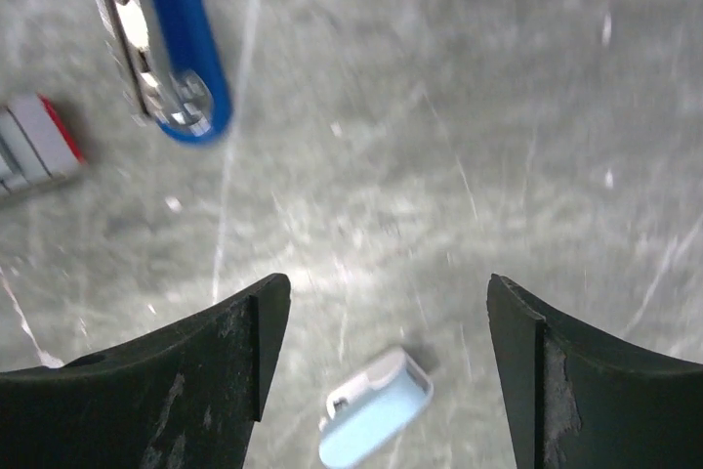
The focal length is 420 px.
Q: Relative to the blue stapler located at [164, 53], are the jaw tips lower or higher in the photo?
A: Lower.
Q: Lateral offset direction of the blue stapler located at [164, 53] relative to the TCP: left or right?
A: Left.
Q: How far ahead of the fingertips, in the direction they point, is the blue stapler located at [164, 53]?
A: 8.6 cm.
